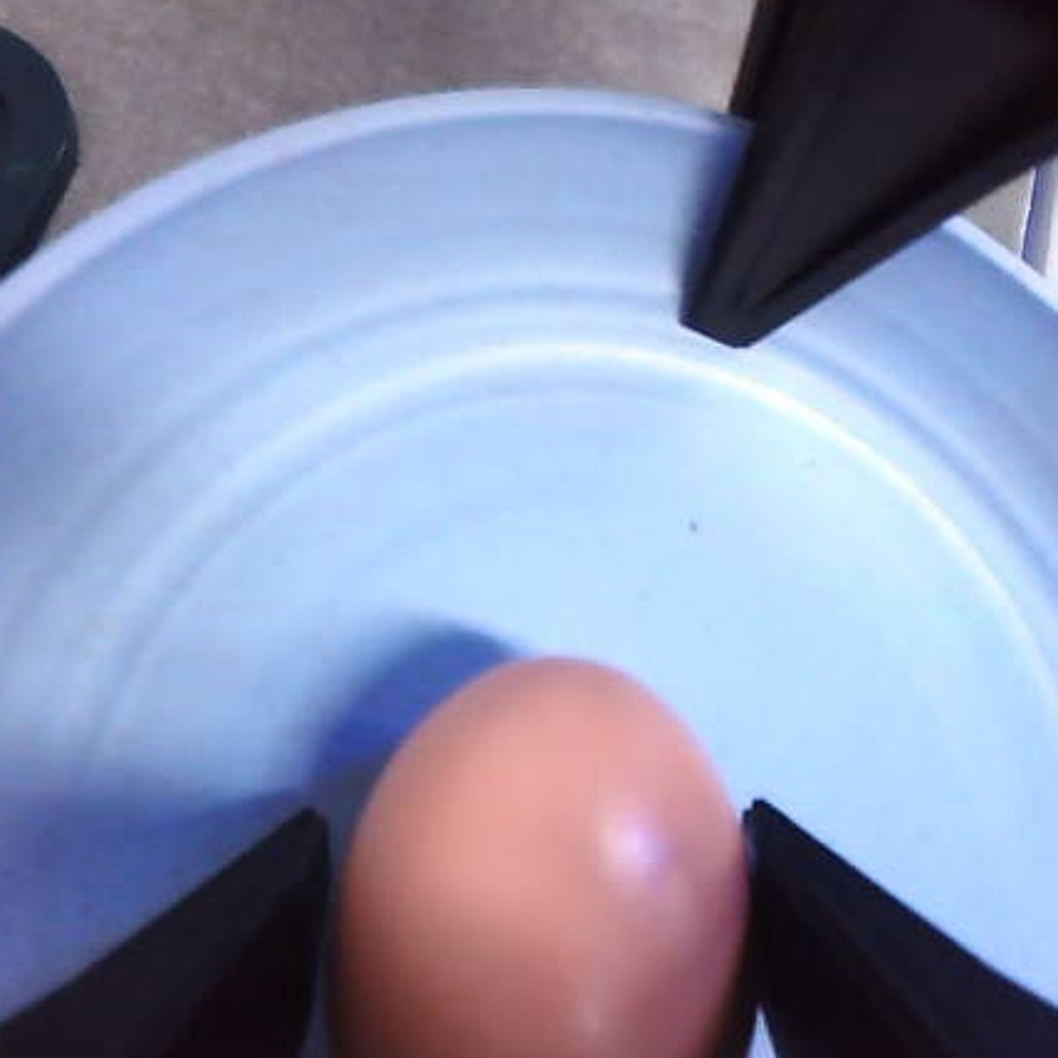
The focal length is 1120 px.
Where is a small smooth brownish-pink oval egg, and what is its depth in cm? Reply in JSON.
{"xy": [542, 903], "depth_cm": 9.5}
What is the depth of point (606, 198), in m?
0.145
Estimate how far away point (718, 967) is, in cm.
10.2
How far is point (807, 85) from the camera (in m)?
0.118
